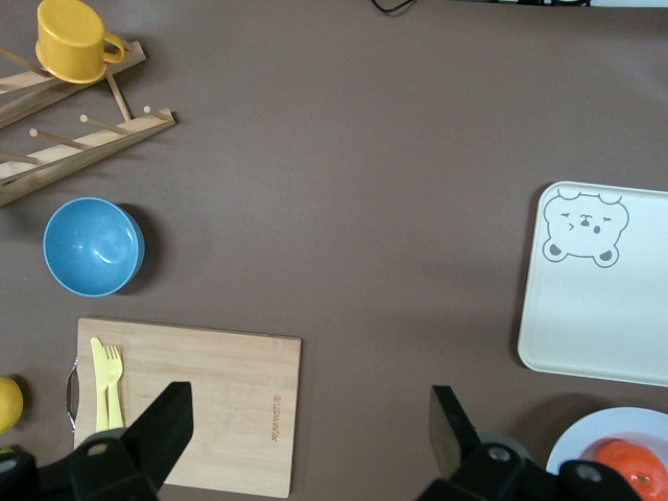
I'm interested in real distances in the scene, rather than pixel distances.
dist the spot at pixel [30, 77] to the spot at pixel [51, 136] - 13.2 cm
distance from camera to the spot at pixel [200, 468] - 59.7 cm
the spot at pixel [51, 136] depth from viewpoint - 48.1 cm
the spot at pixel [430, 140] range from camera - 56.6 cm
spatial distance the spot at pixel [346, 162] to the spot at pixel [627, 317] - 45.1 cm
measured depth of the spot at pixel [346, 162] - 57.4 cm
